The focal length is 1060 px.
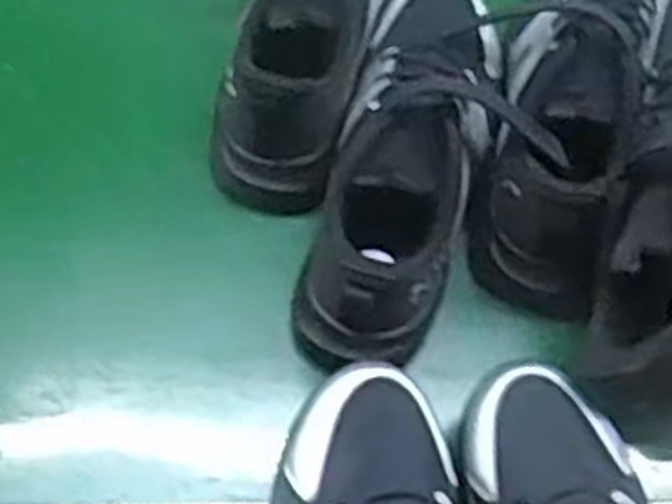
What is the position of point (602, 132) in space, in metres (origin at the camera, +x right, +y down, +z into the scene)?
(0.150, -0.068, 0.624)

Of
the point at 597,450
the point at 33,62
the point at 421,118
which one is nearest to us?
the point at 597,450

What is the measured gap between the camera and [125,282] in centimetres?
65.0

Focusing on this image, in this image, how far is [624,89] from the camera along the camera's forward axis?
0.616 m

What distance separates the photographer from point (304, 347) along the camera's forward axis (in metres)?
0.647

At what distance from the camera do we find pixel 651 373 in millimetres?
575

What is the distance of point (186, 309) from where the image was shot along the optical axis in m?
0.648

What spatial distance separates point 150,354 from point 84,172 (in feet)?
0.425

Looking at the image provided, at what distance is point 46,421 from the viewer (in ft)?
2.006

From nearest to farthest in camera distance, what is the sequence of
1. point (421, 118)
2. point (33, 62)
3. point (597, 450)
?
point (597, 450)
point (421, 118)
point (33, 62)

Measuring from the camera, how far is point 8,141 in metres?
0.672

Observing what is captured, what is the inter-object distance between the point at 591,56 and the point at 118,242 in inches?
11.92

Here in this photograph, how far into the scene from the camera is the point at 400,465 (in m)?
0.548

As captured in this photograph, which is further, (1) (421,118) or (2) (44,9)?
(2) (44,9)

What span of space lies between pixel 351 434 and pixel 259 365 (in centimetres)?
10.6

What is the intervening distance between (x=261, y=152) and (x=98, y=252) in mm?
121

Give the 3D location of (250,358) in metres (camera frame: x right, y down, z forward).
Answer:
(-0.052, 0.064, 0.640)

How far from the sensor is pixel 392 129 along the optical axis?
60.5 centimetres

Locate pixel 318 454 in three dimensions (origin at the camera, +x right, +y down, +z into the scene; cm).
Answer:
(-0.9, 10.5, 55.3)

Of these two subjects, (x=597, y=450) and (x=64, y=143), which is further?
(x=64, y=143)

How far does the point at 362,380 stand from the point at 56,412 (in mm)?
187

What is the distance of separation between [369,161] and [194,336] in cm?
15.2
